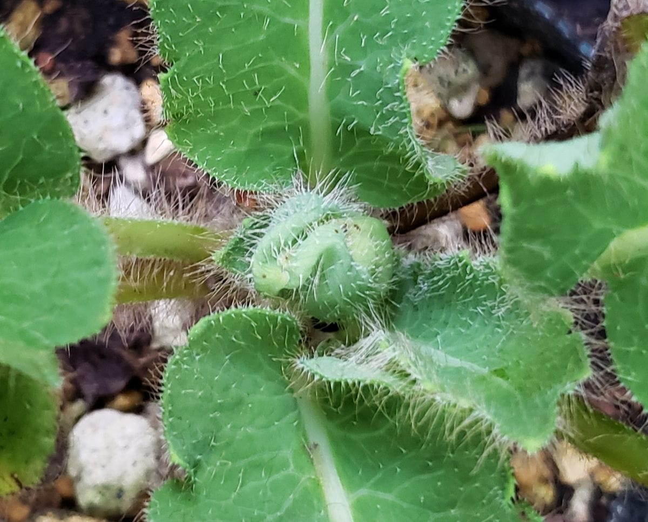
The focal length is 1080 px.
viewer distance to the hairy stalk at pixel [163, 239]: 100 millimeters.
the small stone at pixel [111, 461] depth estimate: 112 millimeters.
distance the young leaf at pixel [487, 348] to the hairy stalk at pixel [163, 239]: 32 millimeters.
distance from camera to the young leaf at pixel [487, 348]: 87 millimeters.
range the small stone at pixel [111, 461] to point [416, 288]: 39 millimeters.
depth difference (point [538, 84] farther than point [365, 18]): 24 millimeters.
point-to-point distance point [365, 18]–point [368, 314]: 26 millimeters.
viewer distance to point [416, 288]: 97 millimeters.
